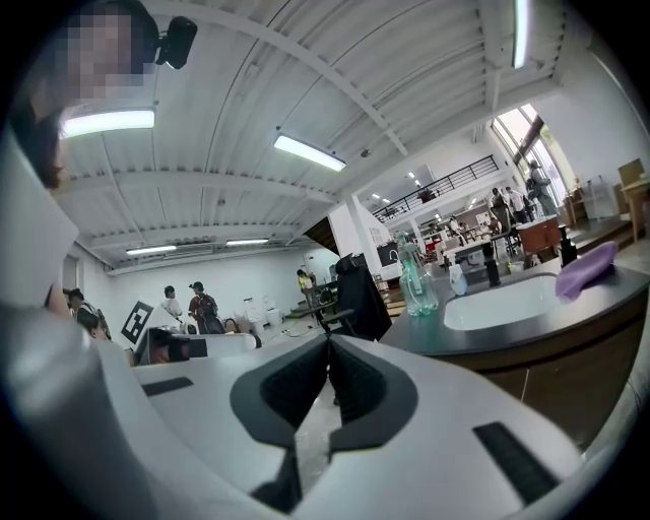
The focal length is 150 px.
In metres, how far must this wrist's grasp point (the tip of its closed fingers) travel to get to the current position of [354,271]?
1.30

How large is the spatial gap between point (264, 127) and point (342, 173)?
72.38 inches

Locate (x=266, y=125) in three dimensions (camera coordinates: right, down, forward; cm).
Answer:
(-72.9, -162.9, 144.0)

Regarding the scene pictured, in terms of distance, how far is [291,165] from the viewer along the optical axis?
2.30m

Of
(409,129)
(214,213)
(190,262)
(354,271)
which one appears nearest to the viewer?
(354,271)

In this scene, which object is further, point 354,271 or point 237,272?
point 237,272

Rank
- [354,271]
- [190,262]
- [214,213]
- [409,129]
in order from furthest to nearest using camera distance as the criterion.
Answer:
[190,262]
[214,213]
[409,129]
[354,271]

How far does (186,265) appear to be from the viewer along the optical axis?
3440 mm

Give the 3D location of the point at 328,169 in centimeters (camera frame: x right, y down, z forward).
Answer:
(3.4, -172.2, 267.2)

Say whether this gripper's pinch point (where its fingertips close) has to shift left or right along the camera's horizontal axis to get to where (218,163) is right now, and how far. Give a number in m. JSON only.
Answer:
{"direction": "left", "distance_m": 1.512}

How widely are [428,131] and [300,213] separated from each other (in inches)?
139.15

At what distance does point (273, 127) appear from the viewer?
150.4 centimetres

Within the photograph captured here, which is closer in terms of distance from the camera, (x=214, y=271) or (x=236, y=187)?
(x=236, y=187)

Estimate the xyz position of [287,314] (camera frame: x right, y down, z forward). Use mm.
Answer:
(-1304, 1841, 4917)

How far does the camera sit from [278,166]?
2.22 metres

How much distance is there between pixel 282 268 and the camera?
5148mm

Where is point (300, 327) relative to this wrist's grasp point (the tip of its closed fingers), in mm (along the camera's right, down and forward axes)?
(-659, 1647, 3520)

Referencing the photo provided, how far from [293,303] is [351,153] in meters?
4.65

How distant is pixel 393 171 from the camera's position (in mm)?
2780

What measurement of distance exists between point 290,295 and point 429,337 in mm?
5141

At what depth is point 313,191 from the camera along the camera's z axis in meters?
3.19

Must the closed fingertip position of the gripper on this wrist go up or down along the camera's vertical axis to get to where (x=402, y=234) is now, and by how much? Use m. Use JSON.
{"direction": "up", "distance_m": 0.153}

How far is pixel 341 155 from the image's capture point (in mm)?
2389

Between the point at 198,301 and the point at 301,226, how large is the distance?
3.42m

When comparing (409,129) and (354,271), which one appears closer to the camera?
(354,271)

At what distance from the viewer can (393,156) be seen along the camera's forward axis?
2569mm

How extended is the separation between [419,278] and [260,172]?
2.69 m
